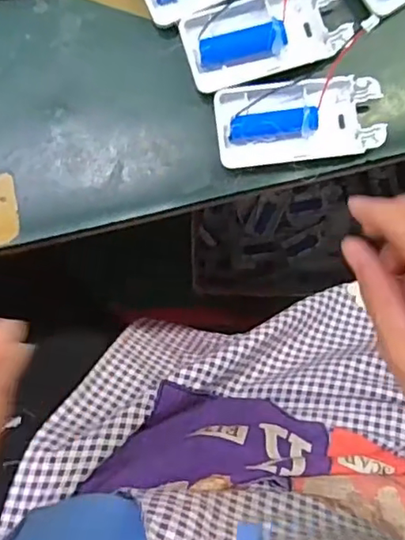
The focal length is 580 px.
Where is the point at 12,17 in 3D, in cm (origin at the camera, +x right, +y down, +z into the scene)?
(-11.0, -14.6, 33.8)

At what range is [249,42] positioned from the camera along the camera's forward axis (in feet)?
1.09

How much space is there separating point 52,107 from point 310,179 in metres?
0.16

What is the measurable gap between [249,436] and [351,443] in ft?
0.31

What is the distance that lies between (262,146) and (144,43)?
9.4cm

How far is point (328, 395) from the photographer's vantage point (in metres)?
0.53

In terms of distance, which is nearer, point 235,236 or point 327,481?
point 327,481

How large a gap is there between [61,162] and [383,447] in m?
0.35

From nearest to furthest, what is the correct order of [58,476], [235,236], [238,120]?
1. [238,120]
2. [58,476]
3. [235,236]

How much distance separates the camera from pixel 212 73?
333 mm

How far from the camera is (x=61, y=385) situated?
0.49 meters

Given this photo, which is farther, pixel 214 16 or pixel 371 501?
pixel 371 501

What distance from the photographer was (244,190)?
1.114 feet

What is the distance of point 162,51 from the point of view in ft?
1.12

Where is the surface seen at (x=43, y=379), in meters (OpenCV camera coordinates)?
(-0.132, 0.091, 0.485)

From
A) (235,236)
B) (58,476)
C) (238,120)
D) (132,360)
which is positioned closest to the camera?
(238,120)

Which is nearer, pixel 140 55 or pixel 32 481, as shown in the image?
pixel 140 55

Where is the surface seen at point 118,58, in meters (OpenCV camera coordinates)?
(-0.049, -0.124, 0.341)

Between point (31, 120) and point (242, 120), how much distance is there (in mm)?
122

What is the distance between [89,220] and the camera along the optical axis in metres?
0.34

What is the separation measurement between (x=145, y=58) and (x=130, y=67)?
0.01 m

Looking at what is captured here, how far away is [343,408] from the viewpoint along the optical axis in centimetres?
52.3

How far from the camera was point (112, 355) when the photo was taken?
1.781 feet
